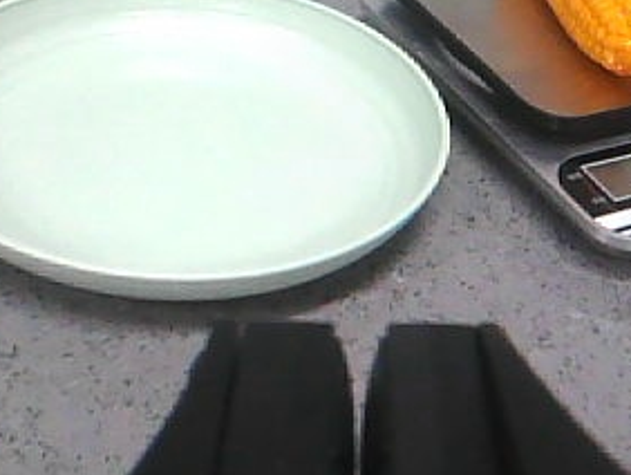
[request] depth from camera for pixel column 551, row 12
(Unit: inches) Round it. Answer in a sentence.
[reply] The distance between the lens and pixel column 551, row 12 is 19 inches.
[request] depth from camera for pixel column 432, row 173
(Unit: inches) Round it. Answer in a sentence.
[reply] The distance between the lens and pixel column 432, row 173 is 15 inches.
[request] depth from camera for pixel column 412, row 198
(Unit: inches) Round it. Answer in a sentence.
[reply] The distance between the lens and pixel column 412, row 198 is 15 inches.
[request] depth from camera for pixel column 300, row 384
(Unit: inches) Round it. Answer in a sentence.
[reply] The distance between the lens and pixel column 300, row 384 is 4 inches.
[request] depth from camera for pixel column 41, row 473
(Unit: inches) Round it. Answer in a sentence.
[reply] The distance between the lens and pixel column 41, row 473 is 12 inches.
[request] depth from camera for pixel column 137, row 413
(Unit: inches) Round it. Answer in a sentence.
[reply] The distance between the lens and pixel column 137, row 413 is 13 inches.
